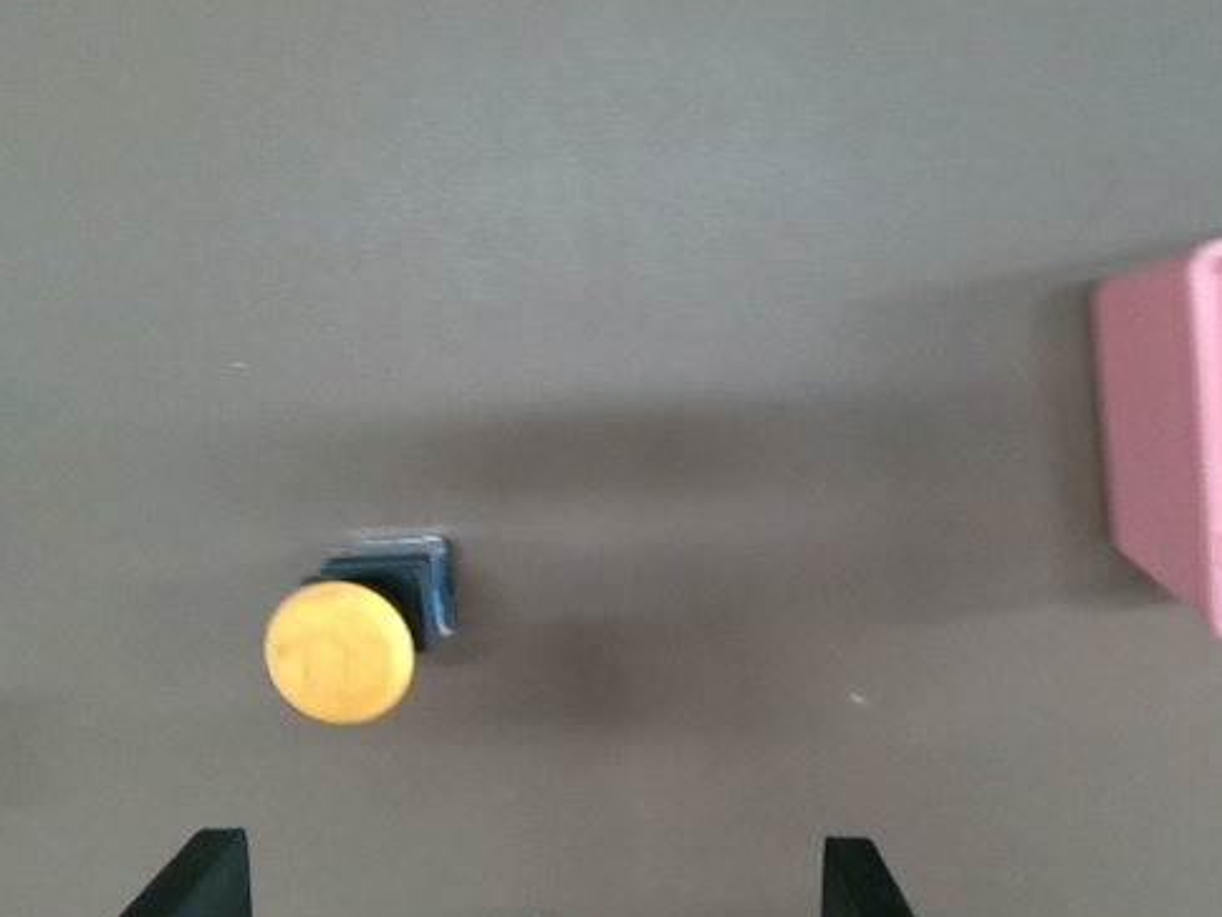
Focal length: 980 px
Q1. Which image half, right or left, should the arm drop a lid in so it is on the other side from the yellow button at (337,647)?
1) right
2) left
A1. 1

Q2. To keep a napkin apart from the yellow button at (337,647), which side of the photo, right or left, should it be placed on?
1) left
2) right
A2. 2

